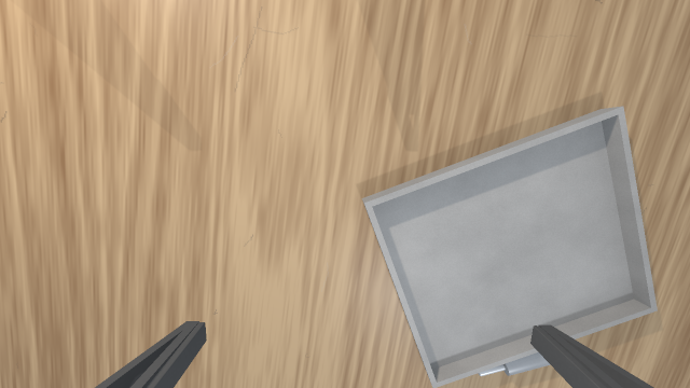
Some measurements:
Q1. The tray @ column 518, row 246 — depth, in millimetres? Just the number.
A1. 169

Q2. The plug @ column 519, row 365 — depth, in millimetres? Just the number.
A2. 177

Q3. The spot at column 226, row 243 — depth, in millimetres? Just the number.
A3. 165

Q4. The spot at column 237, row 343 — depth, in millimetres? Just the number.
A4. 178

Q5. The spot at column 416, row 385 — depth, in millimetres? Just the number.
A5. 189

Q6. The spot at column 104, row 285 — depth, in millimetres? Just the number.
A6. 167

